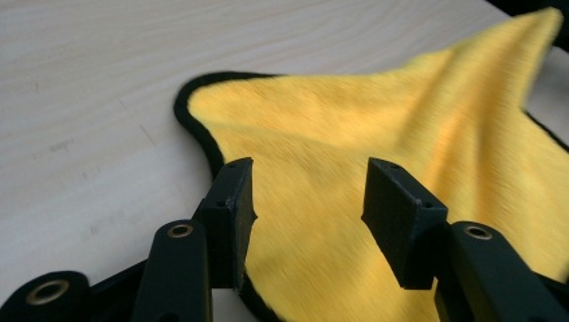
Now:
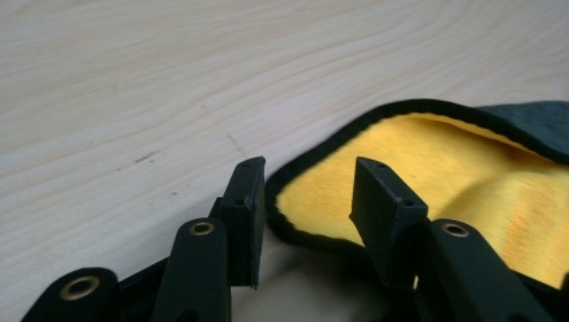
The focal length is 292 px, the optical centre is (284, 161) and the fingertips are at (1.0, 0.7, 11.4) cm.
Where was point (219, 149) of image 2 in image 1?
[131, 138]
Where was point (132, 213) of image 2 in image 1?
[44, 193]
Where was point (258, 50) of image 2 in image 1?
[179, 52]
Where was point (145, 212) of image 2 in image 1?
[57, 192]
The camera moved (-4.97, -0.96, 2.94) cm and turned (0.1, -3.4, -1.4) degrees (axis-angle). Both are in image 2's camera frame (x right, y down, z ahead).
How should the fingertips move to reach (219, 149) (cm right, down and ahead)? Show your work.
Same point in image 1: (131, 138)
Lens distortion: small
Without the rotation = (131, 138) rotated by (-0.1, 3.4, 1.4) degrees = (153, 136)
Parallax in x = 153 - 219 = -66 px
Pixels from centre = 153 - 284 = -131 px
Depth = (focal length · move right - pixels from centre · move ahead) / parallax = (292 · (-4.97) - (-131) · 2.94) / (-66) = (-1451.24 - (-385.14)) / (-66) = -1066.1 / (-66) = 16.2 cm
Right of the camera = (x - centre x) · depth / focal length = (219 - 284) · 16.2 / 292 = -3.6 cm
Down from the camera = (y - centre y) · depth / focal length = (149 - 161) · 16.2 / 292 = -0.7 cm
From the fingertips = (right, down, depth) - fingertips = (-3.6, -0.7, 16.2) - (1.0, 0.7, 11.4) = (-4.6, -1.4, 4.8) cm
Would the fingertips close on that exact spot? no
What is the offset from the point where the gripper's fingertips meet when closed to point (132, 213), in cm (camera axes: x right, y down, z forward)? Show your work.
Same point in image 1: (44, 193)
Lens distortion: small
Without the rotation = (44, 193) rotated by (-0.1, 3.4, 1.4) degrees = (71, 187)
Parallax in x = 71 - 132 = -61 px
Pixels from centre = 71 - 284 = -213 px
Depth = (focal length · move right - pixels from centre · move ahead) / parallax = (292 · (-4.97) - (-213) · 2.94) / (-61) = (-1451.24 - (-626.22)) / (-61) = -825.02 / (-61) = 13.5 cm
Right of the camera = (x - centre x) · depth / focal length = (132 - 284) · 13.5 / 292 = -7.0 cm
Down from the camera = (y - centre y) · depth / focal length = (213 - 161) · 13.5 / 292 = 2.4 cm
From the fingertips = (right, down, depth) - fingertips = (-7.0, 2.4, 13.5) - (1.0, 0.7, 11.4) = (-8.0, 1.7, 2.1) cm
Would the fingertips close on that exact spot? no
